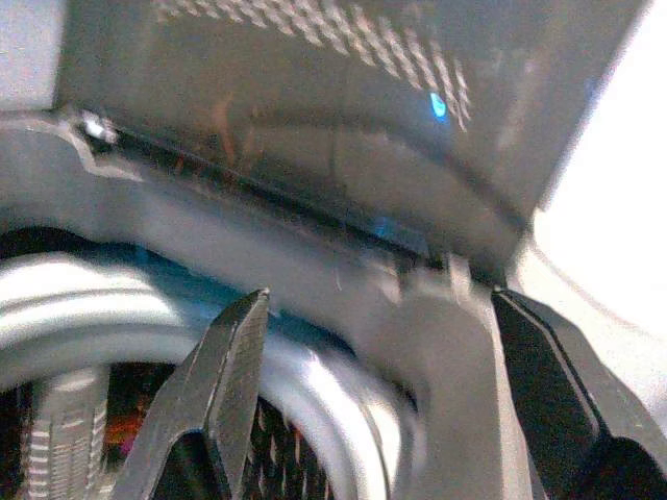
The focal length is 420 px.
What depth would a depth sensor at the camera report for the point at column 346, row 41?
The depth is 32.0 cm.
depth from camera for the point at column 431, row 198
The camera is 33.4 cm from the point at column 431, row 198.
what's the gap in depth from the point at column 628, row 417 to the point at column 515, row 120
It's 23.6 cm deeper.
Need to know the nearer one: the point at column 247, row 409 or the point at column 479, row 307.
The point at column 247, row 409 is closer.
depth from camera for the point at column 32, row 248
About 37.3 cm.
